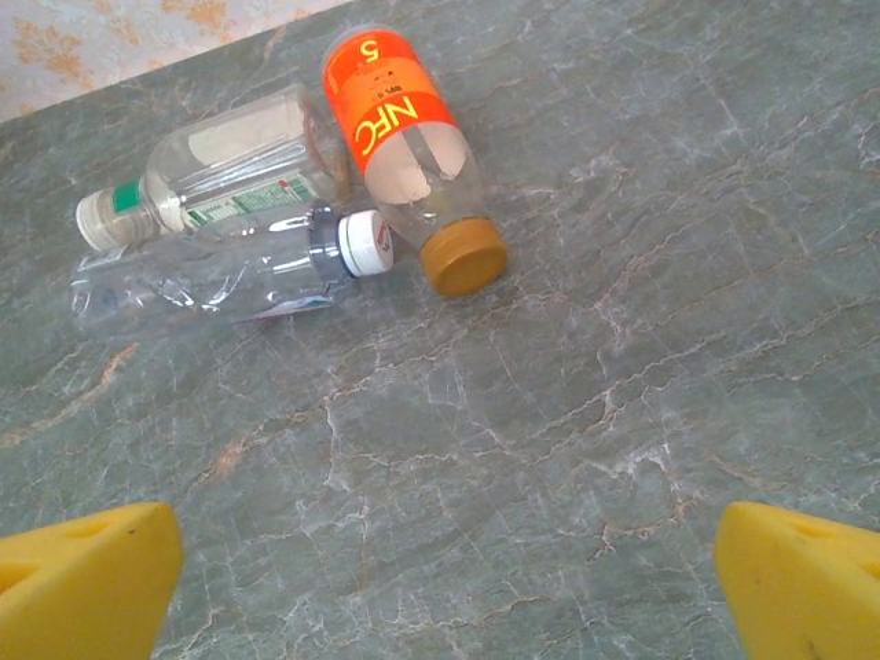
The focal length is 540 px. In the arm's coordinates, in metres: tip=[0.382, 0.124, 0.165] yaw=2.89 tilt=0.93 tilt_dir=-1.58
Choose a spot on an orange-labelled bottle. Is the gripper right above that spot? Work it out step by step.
Orange-labelled bottle: at (398, 138)
Where the gripper would land: (557, 556)
Offset right in the picture ≈ -0.053 m
Offset up in the picture ≈ 0.186 m
Picture right, in the arm's axes = (cos(yaw), sin(yaw)) = (cos(2.89), sin(2.89)) = (-0.969, 0.249)
Picture up, in the arm's axes = (-sin(yaw), cos(yaw)) = (-0.249, -0.969)
Move = offset right × picture right + offset up × picture up = -0.053 × (-0.969, 0.249) + 0.186 × (-0.249, -0.969) = (0.005, -0.193) m
Goal = tip + move = (0.382, 0.124) + (0.005, -0.193) = (0.387, -0.069) m
Length of the move = √(0.005² + (-0.193)²) = 0.193 m
Lined up (within 0.02 m)? 0.193 ≥ 0.02, so no
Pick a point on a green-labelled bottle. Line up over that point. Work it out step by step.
Green-labelled bottle: at (227, 179)
Where the gripper would land: (557, 556)
Offset right in the picture ≈ -0.155 m
Offset up in the picture ≈ 0.189 m
Picture right, in the arm's axes = (cos(yaw), sin(yaw)) = (cos(2.89), sin(2.89)) = (-0.969, 0.249)
Picture up, in the arm's axes = (-sin(yaw), cos(yaw)) = (-0.249, -0.969)
Move = offset right × picture right + offset up × picture up = -0.155 × (-0.969, 0.249) + 0.189 × (-0.249, -0.969) = (0.103, -0.222) m
Goal = tip + move = (0.382, 0.124) + (0.103, -0.222) = (0.485, -0.098) m
Length of the move = √(0.103² + (-0.222)²) = 0.245 m
Lined up to begin with (within 0.02 m)? 0.245 ≥ 0.02, so no
